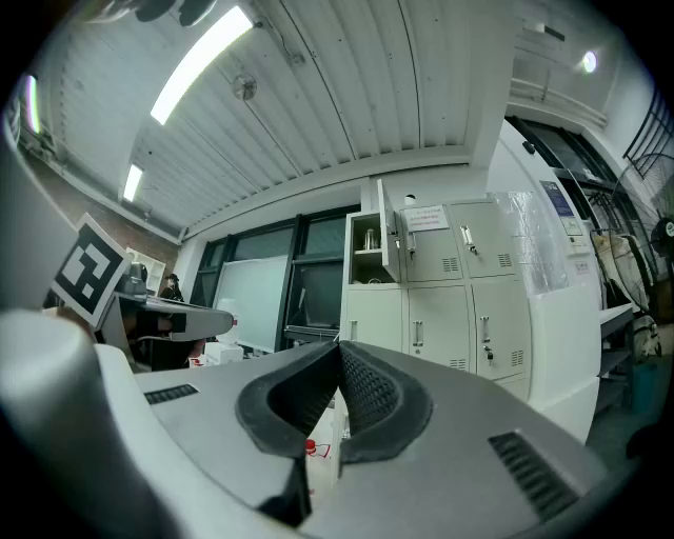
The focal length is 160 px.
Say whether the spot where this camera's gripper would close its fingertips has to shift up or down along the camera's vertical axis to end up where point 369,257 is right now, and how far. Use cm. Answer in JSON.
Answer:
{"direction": "up", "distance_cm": 9.2}

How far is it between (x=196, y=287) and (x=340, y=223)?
332.8 cm

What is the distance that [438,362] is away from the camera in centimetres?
53.7

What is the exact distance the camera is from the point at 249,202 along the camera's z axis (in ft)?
7.29

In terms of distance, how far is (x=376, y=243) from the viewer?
37.69 inches

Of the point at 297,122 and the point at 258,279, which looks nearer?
the point at 297,122

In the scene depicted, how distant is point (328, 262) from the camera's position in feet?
5.77

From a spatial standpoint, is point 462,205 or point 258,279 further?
point 258,279

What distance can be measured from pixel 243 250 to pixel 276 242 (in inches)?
32.34

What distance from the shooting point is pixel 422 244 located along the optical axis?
0.73 metres

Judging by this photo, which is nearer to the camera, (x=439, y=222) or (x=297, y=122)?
(x=439, y=222)

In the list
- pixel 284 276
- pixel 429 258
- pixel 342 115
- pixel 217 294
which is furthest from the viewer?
pixel 217 294

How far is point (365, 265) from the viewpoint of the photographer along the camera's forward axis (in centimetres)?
102.7

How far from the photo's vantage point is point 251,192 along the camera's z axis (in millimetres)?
2141

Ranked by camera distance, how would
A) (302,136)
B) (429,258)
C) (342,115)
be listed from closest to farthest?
(429,258) → (342,115) → (302,136)

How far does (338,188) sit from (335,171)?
23.9 centimetres

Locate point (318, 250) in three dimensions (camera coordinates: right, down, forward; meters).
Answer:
(-0.244, -0.181, 2.048)

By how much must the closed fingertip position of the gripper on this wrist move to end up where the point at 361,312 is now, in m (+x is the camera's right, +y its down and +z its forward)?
(0.122, 0.176, 0.627)

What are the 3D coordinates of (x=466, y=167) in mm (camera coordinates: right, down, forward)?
(1311, -980, 1217)

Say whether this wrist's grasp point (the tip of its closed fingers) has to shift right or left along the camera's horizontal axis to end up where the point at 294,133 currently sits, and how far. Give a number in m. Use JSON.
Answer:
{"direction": "left", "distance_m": 0.430}

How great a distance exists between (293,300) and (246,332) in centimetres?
89.3

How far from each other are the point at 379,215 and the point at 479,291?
652 mm

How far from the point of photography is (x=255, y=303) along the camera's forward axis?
202.4cm

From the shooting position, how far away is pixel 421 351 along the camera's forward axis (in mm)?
579

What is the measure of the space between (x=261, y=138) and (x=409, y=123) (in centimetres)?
149.9

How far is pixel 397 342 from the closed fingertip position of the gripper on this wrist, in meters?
0.65

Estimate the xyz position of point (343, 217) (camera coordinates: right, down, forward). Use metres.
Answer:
(0.085, -0.611, 2.044)
